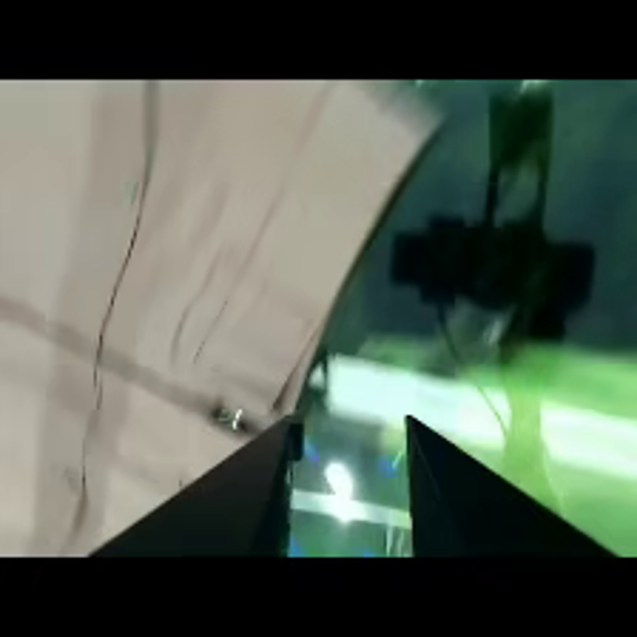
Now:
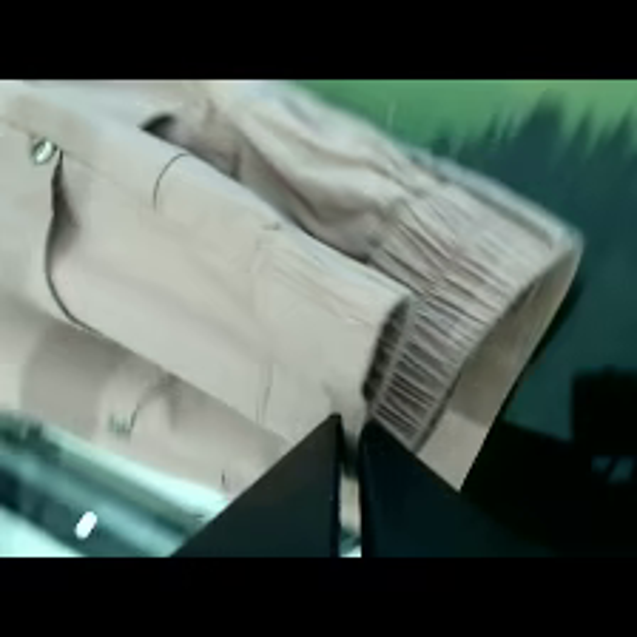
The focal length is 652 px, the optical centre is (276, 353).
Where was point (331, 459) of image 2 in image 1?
on the gripper
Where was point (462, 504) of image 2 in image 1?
on the gripper
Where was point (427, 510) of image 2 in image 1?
on the gripper
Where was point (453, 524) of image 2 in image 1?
on the gripper
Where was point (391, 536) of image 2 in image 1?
on the gripper
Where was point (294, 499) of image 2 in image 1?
on the gripper
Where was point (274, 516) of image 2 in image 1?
on the gripper
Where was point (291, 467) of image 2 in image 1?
on the gripper
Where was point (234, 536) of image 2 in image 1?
on the gripper
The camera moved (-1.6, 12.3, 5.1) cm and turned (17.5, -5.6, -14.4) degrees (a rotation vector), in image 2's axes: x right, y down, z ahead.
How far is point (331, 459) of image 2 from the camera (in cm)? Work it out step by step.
Same point in image 1: it moves with the camera, so can't triangulate
Depth ≈ 13.7 cm
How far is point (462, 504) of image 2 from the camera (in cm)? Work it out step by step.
Same point in image 1: it moves with the camera, so can't triangulate
Depth ≈ 11.6 cm
